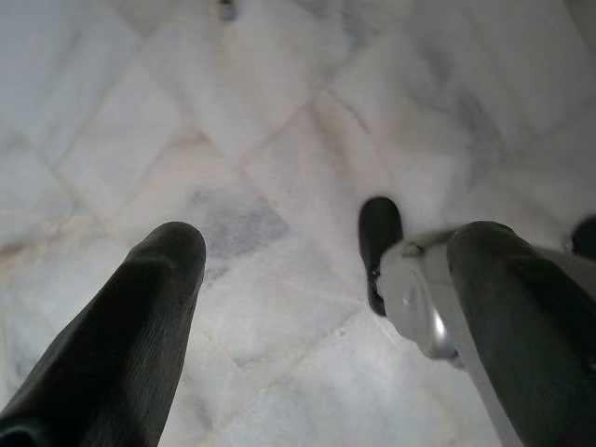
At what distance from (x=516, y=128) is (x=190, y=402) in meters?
0.700

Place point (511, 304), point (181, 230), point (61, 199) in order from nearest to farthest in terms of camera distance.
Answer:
point (511, 304)
point (181, 230)
point (61, 199)

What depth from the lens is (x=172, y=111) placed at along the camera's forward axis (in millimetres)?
626

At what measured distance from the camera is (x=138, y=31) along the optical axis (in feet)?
2.037

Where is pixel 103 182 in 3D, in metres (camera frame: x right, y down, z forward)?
(-0.340, -0.071, 0.652)

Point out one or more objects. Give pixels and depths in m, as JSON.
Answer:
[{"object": "floor", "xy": [280, 140], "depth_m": 0.611}]

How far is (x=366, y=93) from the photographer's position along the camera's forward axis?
23.23 inches

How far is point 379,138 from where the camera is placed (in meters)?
0.594

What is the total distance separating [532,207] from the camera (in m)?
0.579

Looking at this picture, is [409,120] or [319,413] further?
[319,413]

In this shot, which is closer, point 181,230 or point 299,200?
point 181,230

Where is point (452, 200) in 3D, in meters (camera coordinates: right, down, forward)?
(0.235, -0.036, 0.589)

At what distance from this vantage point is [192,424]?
668 millimetres

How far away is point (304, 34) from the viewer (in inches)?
23.30

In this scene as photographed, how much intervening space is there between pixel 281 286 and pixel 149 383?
22.36 inches

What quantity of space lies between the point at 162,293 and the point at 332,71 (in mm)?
584

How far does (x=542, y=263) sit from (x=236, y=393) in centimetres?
66.4

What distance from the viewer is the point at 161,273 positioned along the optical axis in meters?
0.075
